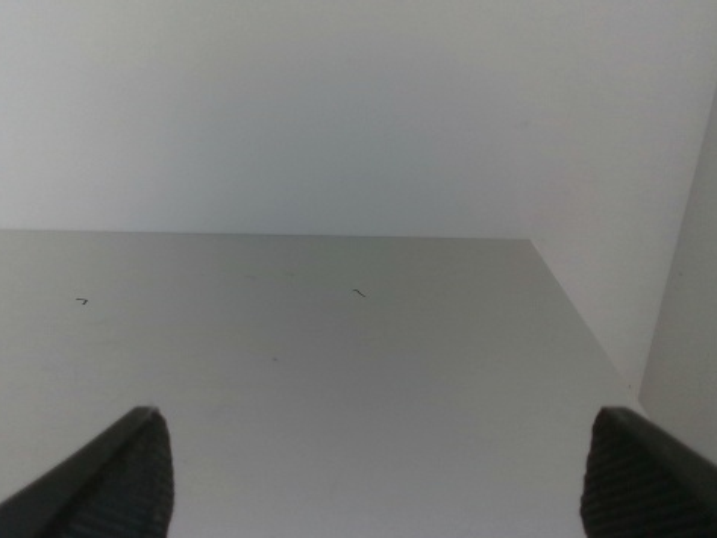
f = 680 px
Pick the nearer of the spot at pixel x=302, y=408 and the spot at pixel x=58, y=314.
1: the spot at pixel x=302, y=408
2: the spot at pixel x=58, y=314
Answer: 1
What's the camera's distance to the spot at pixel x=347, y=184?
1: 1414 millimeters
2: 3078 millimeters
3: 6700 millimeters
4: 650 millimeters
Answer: 4
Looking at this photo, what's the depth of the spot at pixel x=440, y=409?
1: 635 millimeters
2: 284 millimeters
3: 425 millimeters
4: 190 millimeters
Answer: 3
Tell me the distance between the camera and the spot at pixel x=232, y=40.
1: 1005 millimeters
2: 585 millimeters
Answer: 2
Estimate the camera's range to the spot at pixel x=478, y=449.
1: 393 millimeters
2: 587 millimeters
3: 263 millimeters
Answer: 1
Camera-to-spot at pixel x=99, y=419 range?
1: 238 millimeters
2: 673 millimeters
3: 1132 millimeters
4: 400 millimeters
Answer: 4
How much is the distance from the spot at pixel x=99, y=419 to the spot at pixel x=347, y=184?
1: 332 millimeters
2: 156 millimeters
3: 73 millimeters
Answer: 1
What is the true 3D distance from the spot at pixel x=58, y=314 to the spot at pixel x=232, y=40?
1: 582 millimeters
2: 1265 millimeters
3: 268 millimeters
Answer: 3
